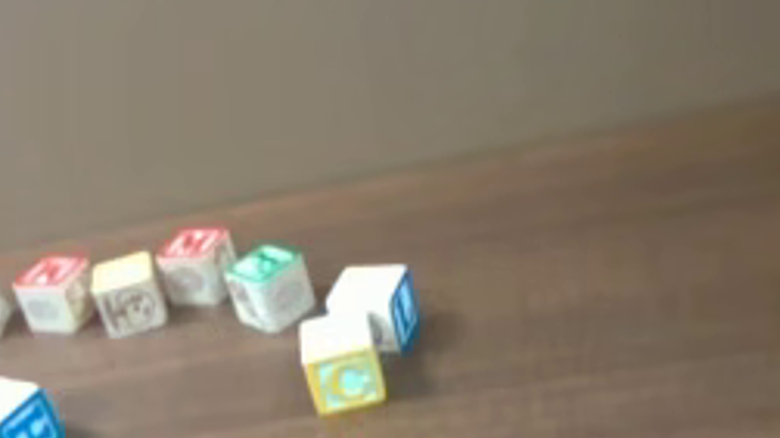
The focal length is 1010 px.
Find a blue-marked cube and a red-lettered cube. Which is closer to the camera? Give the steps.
Blue-marked cube: pixel (374, 284), depth ~ 46.0 cm
Red-lettered cube: pixel (197, 259), depth ~ 52.5 cm
Comparison: 46.0 < 52.5
Closer: blue-marked cube
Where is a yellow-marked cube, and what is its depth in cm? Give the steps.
Location: (340, 358)
Endpoints: (329, 318), (352, 408)
Span in the image = sqrt((352 - 329)**2 + (408 - 318)**2) = 93 px
Real span ~ 3.9 cm
Depth = focal length * real span / span in the image = 1010 * 3.9 / 93 = 42.4 cm
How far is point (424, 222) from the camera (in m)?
0.568
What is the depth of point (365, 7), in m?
0.590
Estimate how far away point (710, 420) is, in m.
0.376
